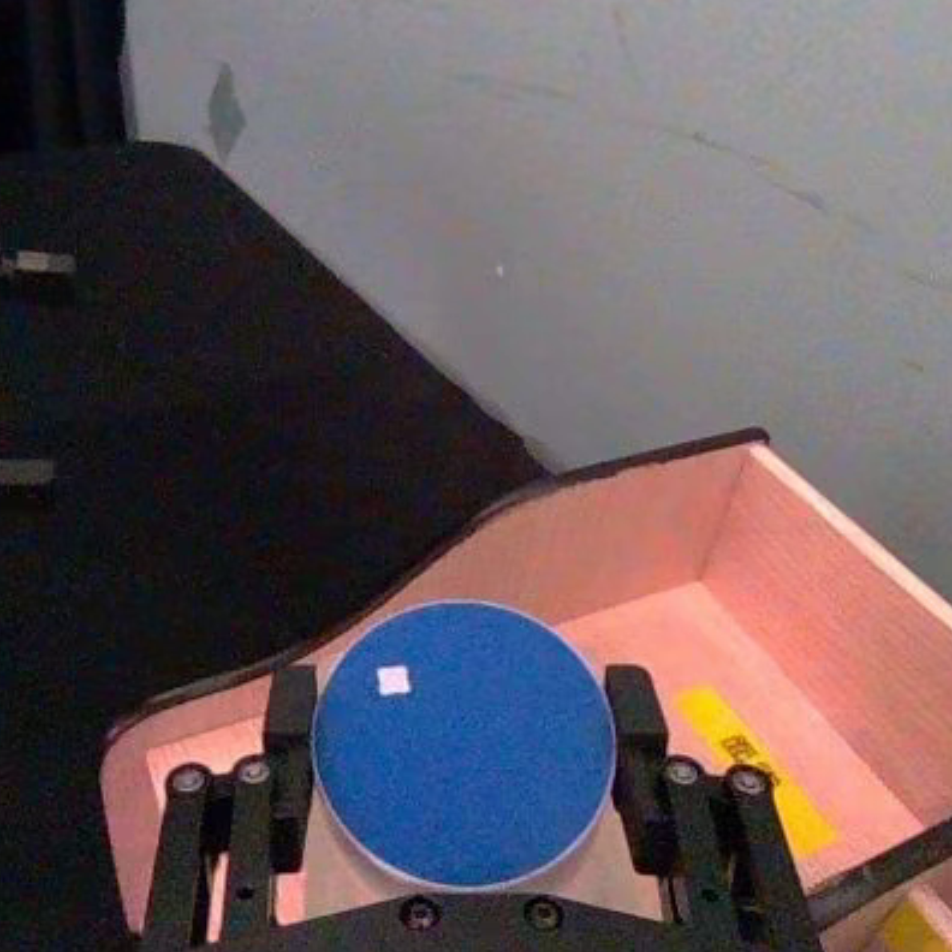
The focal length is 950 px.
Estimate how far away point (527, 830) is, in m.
0.137
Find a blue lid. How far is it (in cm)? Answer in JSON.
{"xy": [462, 739], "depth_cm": 14.5}
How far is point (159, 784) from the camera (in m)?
0.225
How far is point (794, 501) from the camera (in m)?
0.254
